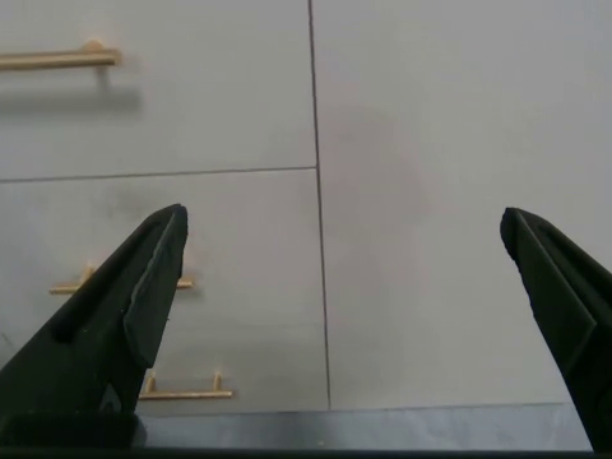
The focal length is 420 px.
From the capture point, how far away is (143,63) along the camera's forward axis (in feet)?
1.040

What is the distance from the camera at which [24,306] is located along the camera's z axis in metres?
0.515

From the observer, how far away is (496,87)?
0.340 metres

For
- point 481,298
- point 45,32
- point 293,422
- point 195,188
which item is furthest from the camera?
point 293,422

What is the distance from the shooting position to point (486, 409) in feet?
2.323

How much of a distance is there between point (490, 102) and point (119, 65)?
0.986 ft

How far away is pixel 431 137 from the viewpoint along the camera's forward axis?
370mm

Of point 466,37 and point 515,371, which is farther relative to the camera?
point 515,371

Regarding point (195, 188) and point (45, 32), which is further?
point (195, 188)

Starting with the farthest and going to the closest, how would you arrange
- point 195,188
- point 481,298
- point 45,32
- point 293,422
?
point 293,422
point 481,298
point 195,188
point 45,32

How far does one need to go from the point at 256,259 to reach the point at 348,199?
0.418ft

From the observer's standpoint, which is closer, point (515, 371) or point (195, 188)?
point (195, 188)

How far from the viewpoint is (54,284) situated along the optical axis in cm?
48.9

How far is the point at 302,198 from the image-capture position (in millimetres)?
410

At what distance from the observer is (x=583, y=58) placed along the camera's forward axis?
326mm

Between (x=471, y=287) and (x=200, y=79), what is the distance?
400 mm

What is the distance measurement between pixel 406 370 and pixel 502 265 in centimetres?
25.8

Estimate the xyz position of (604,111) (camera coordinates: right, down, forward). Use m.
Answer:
(0.267, -0.105, 0.361)

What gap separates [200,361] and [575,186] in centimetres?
52.8

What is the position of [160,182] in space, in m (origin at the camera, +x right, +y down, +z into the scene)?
(-0.137, -0.044, 0.393)

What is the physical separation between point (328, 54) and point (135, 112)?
164 millimetres

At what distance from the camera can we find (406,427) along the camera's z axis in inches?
27.50

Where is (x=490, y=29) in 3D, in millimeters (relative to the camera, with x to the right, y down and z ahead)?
(139, -150, 307)
